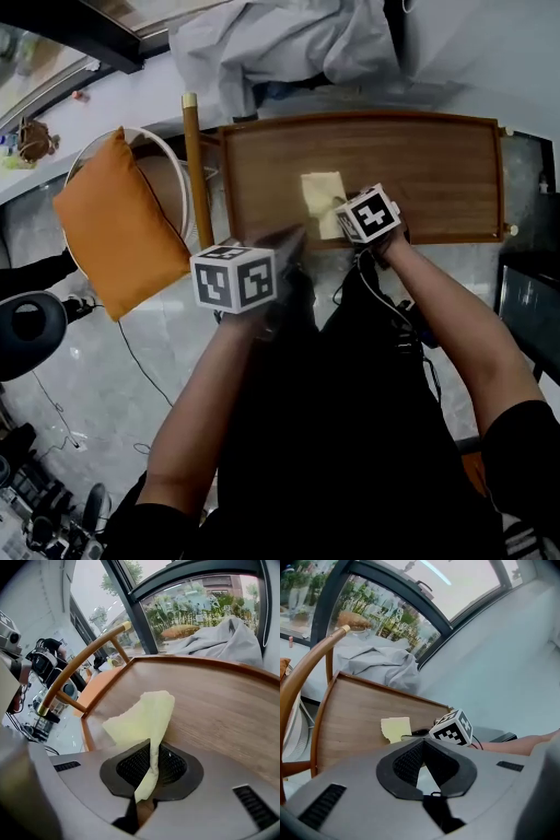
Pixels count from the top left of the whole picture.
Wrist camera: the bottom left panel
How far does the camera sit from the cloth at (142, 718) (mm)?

116 mm

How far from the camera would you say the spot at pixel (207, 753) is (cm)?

6.5 cm

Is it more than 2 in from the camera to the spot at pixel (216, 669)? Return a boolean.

True

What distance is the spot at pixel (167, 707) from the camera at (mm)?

94 mm

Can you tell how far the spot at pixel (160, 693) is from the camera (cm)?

10.0 cm

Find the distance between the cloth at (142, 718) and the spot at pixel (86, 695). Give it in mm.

637 mm

